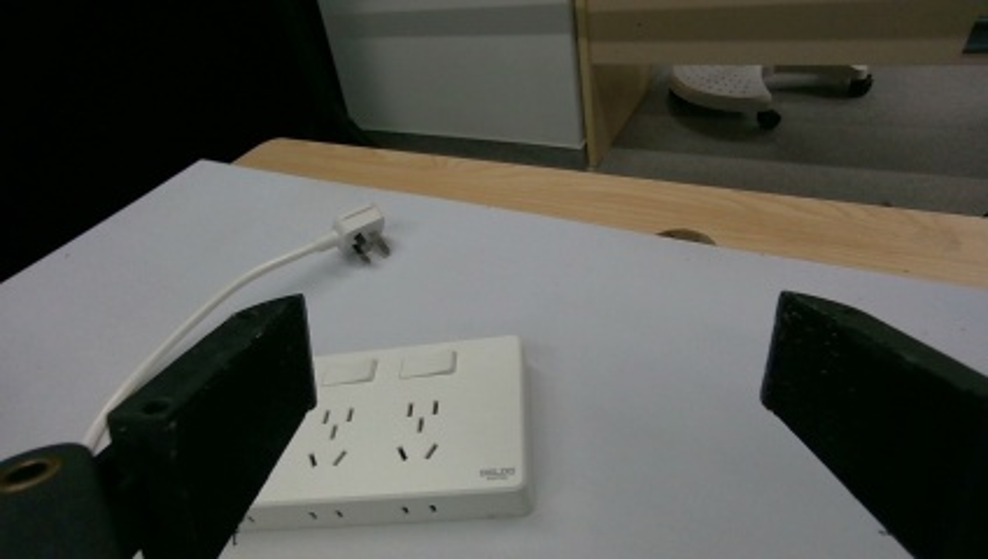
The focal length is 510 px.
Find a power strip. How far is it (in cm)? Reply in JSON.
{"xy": [406, 453], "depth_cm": 22.9}
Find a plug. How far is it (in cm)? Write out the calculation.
Position in the image: (357, 227)
Endpoints: (353, 209), (370, 253)
Apparent size = √((370 − 353)² + (253 − 209)²) = 47 px
Real size ≈ 3.5 cm
Distance from the camera = focal length × real size / apparent size = 510 × 3.5 / 47 = 38.0 cm
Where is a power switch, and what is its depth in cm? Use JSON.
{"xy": [429, 364], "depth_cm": 26.4}
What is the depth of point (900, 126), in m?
1.39
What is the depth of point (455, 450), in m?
0.23
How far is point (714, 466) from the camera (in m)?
0.22
